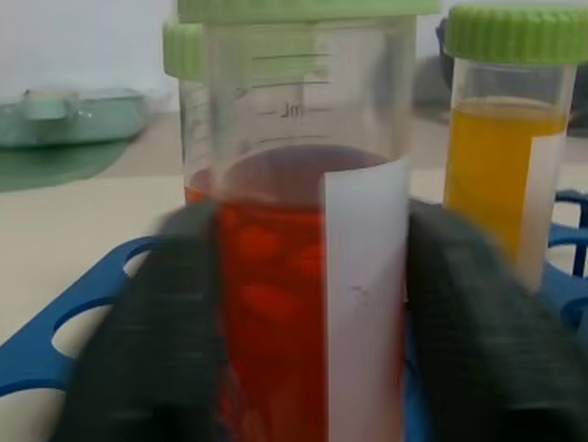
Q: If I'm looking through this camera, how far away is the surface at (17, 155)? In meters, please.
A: About 0.46 m
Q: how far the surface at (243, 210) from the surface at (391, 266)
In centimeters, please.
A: About 2 cm
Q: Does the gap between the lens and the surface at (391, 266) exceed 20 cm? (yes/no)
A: No
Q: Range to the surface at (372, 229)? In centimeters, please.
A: About 8 cm
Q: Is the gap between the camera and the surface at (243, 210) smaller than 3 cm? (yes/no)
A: No
